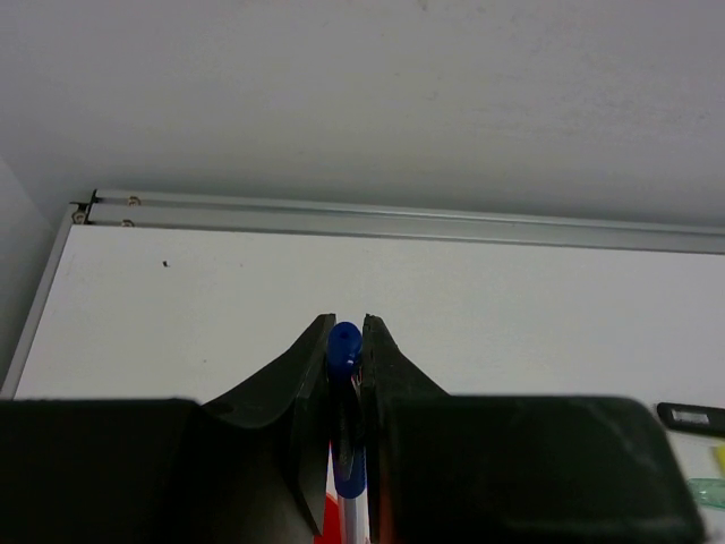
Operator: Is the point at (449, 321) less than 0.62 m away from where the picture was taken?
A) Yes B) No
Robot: A
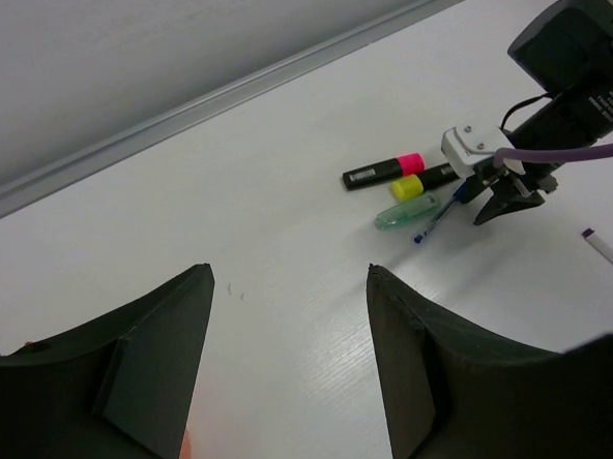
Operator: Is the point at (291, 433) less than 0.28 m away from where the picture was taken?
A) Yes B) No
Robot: B
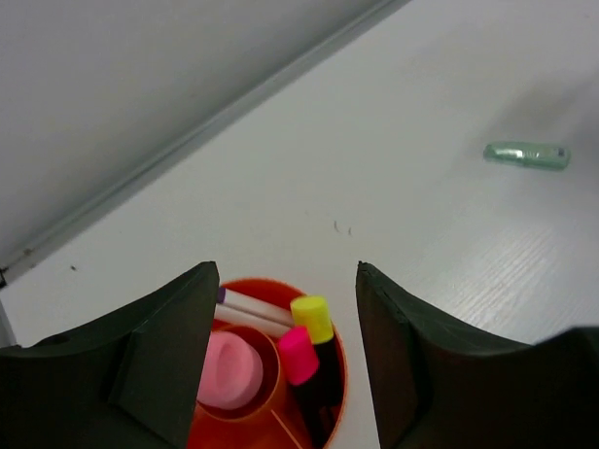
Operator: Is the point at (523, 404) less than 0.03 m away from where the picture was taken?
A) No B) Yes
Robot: A
